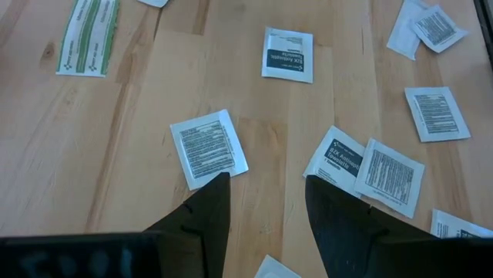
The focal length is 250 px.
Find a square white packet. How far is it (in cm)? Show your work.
Pixel: (211, 155)
Edge pixels: (179, 158), (237, 138)
Apparent span = √((237 - 179)² + (158 - 138)²) = 61 px
Physical span ≈ 4.9 cm
Distance = focal length · physical span / apparent span = 250 · 4.9 / 61 = 20.1 cm
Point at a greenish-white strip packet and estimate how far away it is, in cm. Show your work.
Pixel: (89, 31)
Edge pixels: (64, 32), (111, 41)
Apparent span = √((111 - 64)² + (41 - 32)²) = 48 px
Physical span ≈ 4.2 cm
Distance = focal length · physical span / apparent span = 250 · 4.2 / 48 = 21.9 cm
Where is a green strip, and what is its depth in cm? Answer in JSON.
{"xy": [71, 16], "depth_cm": 22.8}
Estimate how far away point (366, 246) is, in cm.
6.2
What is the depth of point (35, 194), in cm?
17.8
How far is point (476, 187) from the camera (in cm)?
22.4
